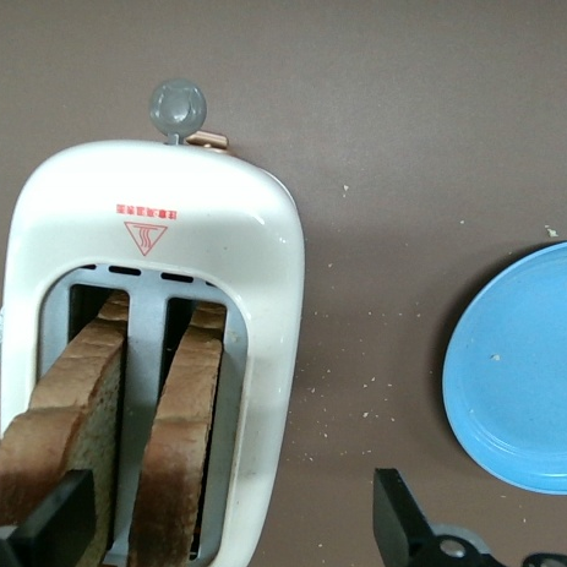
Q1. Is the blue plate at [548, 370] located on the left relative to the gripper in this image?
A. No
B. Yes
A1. A

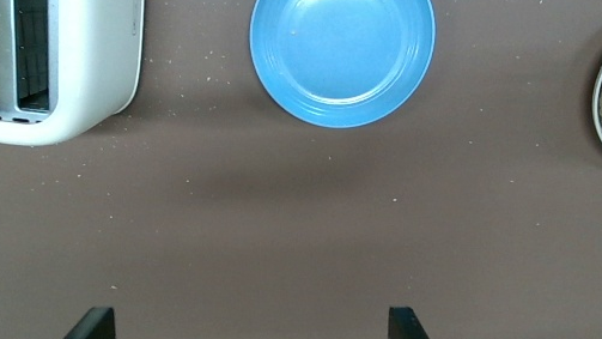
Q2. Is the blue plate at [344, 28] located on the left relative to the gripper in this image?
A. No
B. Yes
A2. A

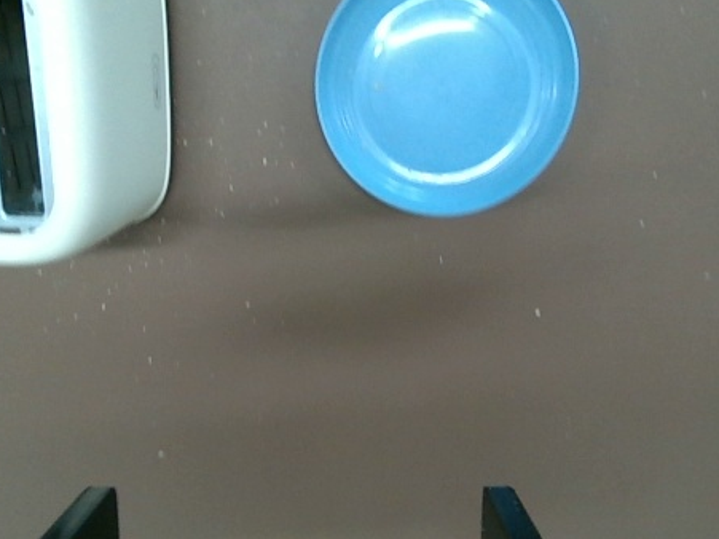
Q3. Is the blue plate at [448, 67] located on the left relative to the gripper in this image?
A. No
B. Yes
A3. A

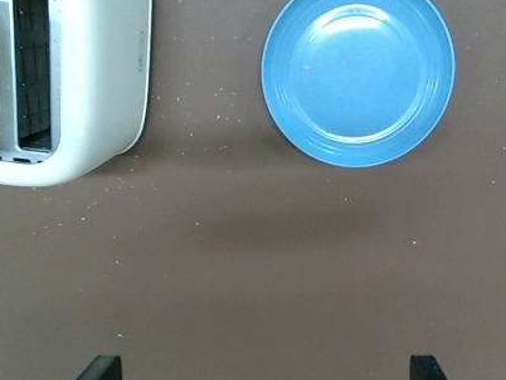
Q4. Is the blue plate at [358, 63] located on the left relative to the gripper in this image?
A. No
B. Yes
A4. A

